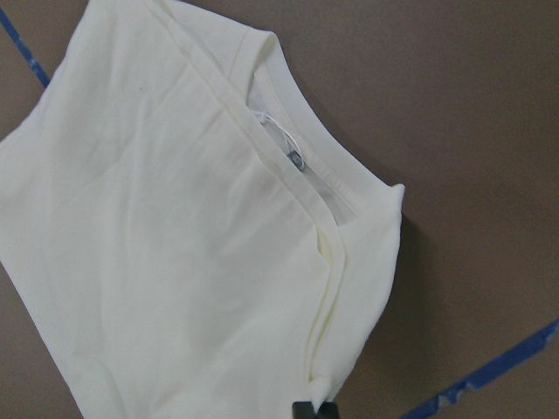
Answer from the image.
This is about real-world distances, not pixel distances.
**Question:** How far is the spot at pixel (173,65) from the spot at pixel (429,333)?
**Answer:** Estimated: 29.1 cm.

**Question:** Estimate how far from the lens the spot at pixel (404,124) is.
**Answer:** Looks like 28.0 cm.

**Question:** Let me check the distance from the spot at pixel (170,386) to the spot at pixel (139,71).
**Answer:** Around 27.2 cm, point to point.

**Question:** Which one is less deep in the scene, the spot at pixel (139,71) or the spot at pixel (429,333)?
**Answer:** The spot at pixel (429,333) is the nearer one.

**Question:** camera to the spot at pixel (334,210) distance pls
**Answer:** It's 29.0 cm away.

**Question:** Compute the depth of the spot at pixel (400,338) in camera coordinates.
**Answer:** Roughly 27.9 cm from the viewpoint.

